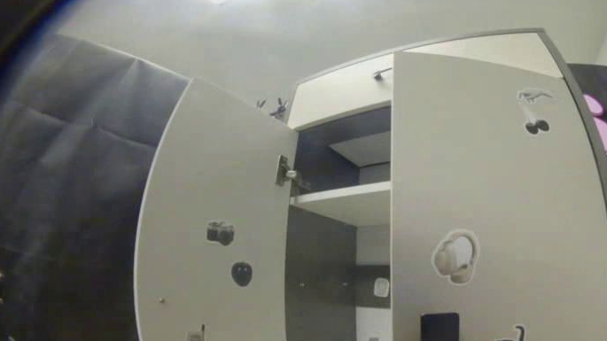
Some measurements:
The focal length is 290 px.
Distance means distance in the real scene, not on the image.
**Question:** Distance from the point at <576, 179> to the point at <340, 263>?
**Answer:** 519 mm.

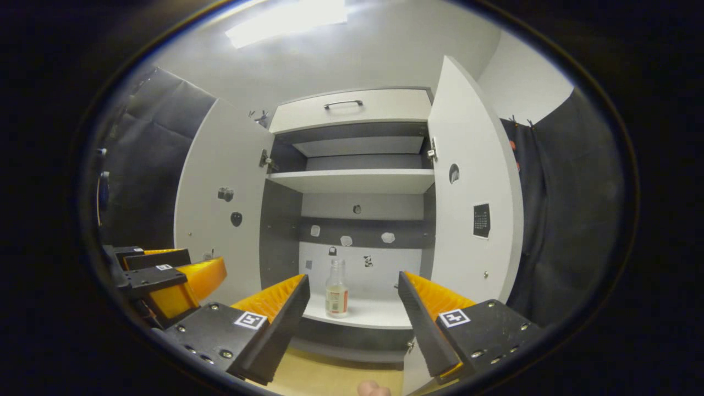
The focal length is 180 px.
**Question:** Distance from the point at <263, 133> to the point at <252, 126>?
**Answer:** 52 mm.

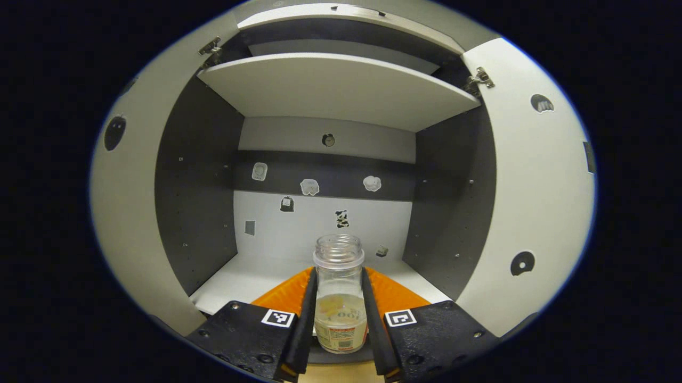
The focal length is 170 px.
**Question:** Distance from the point at <413, 144> to the point at <448, 177>?
**Answer:** 173 mm.

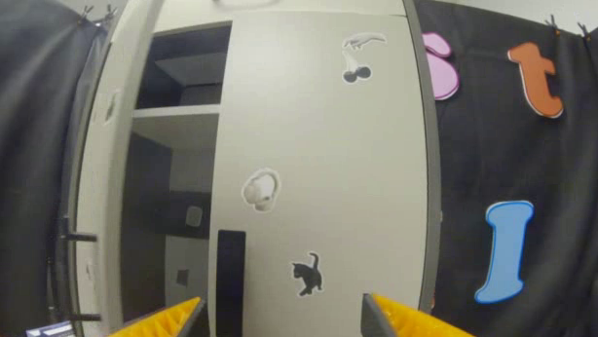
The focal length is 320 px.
**Question:** Distance from the point at <408, 257> to the point at <270, 40>?
**Answer:** 368 mm.

